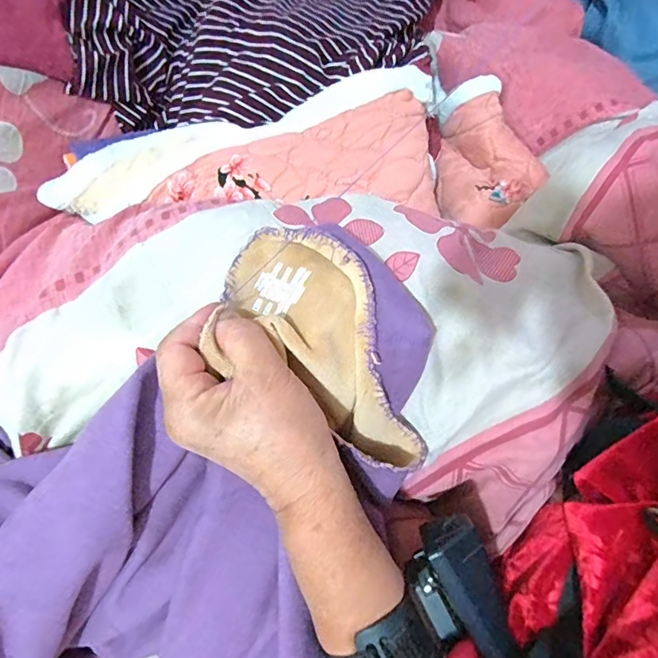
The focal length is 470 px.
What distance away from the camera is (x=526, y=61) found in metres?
0.469

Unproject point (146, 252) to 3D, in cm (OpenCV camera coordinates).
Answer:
(-13.1, -5.5, 33.9)

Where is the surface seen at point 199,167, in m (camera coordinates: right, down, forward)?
(-0.116, -0.145, 0.421)

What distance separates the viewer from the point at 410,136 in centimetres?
40.6

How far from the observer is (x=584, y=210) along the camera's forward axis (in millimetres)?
361

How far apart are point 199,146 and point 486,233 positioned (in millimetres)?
281

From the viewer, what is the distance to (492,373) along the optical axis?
0.283 metres

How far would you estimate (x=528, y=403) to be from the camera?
0.947 feet

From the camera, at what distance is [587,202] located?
360 millimetres

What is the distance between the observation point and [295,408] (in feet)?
0.747

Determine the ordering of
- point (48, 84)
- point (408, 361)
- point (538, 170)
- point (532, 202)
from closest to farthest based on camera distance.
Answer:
point (408, 361)
point (532, 202)
point (538, 170)
point (48, 84)

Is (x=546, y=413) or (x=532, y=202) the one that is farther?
(x=532, y=202)

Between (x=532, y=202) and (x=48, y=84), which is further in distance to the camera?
(x=48, y=84)

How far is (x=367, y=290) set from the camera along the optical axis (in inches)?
10.35

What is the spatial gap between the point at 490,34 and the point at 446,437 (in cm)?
45.1

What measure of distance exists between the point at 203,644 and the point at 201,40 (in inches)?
22.65

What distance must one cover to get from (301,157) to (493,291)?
21.4 centimetres

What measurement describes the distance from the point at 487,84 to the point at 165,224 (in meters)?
0.337

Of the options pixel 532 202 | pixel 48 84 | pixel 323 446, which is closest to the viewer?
pixel 323 446

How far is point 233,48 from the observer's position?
0.507 meters

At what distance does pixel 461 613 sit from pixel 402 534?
0.256 ft

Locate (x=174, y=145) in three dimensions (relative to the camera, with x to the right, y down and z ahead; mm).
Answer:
(-149, -177, 454)

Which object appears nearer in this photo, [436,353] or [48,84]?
[436,353]
